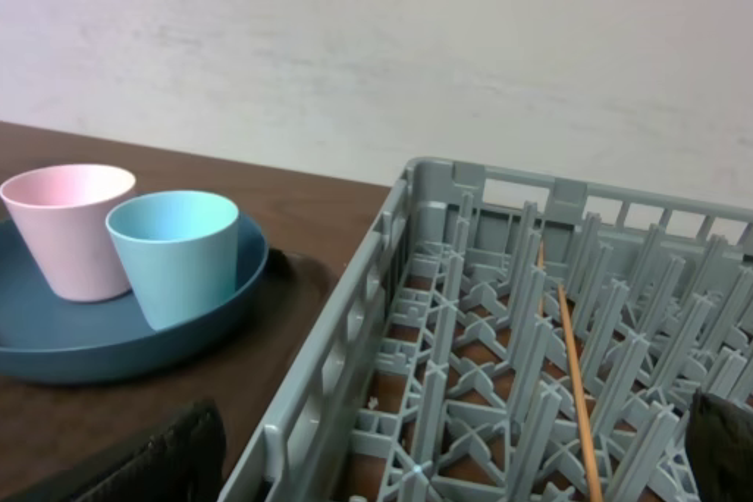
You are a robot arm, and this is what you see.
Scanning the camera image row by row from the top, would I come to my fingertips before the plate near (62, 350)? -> No.
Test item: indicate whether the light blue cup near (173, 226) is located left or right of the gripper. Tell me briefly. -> The light blue cup near (173, 226)? left.
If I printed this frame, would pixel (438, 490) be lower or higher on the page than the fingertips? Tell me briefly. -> In the frame, pixel (438, 490) appears lower than the fingertips.
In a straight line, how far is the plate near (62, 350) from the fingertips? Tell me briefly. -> Looks like 25.2cm.
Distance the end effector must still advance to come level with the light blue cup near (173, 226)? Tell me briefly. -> 24.3cm ahead.
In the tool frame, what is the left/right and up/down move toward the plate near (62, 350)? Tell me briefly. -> It's 20.1cm left and 7.3cm down in the gripper's frame.
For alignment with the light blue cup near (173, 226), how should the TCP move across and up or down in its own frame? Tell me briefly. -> Shift 19.4cm left and 4.5cm down.
